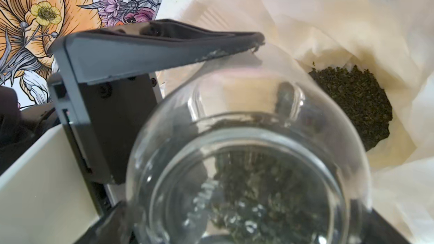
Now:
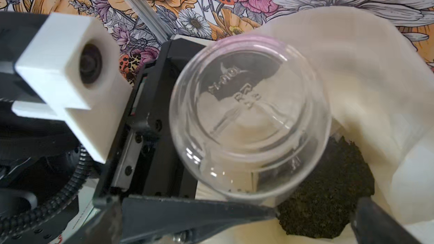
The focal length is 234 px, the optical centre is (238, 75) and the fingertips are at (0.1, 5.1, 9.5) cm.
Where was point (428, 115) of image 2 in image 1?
out of view
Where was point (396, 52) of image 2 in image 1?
out of view
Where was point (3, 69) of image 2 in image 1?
out of view
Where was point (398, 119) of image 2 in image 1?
[416, 38]
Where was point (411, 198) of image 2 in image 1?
out of view
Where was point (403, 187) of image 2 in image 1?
[425, 111]
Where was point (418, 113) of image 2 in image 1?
out of view
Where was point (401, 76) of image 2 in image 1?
out of view
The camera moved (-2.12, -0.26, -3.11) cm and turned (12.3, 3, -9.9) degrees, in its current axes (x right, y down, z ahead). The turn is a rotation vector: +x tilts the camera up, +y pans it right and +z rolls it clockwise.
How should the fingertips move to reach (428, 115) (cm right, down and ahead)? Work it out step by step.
Same point in image 1: out of view, so can't triangulate
Estimated depth ~ 19.3 cm
Right of the camera ~ 15.7 cm
Down from the camera ~ 3.0 cm
From the fingertips = (right, down, depth) - fingertips = (15.7, 3.0, 19.3) - (0.1, 5.1, 9.5) = (15.6, -2.1, 9.8) cm
Is that point where the fingertips would close? no
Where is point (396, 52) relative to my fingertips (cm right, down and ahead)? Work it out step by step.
Same point in image 1: out of view, so can't triangulate
Estimated depth ~ 22.6 cm
Right of the camera = (x - centre x) * depth / focal length = (396 - 238) * 22.6 / 234 = 15.3 cm
Down from the camera = (y - centre y) * depth / focal length = (52 - 75) * 22.6 / 234 = -2.2 cm
From the fingertips = (right, down, depth) - fingertips = (15.3, -2.2, 22.6) - (0.1, 5.1, 9.5) = (15.2, -7.3, 13.1) cm
Is that point where the fingertips would close? no
